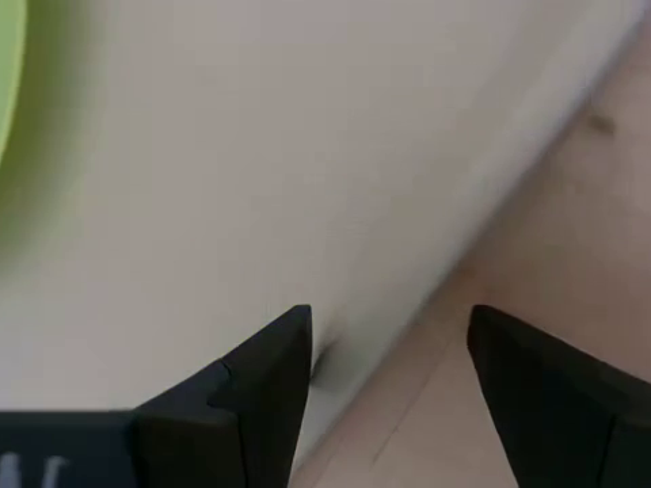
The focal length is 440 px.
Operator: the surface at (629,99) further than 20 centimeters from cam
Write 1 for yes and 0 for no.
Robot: 0
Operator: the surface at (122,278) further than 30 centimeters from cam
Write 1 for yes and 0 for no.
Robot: 0
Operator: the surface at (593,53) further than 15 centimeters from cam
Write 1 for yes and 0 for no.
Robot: 0
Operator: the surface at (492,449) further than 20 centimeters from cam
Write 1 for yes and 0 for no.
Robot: 0
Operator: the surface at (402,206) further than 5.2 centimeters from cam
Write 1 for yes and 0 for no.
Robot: 1
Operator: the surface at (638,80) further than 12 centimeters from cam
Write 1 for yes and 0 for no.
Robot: 0
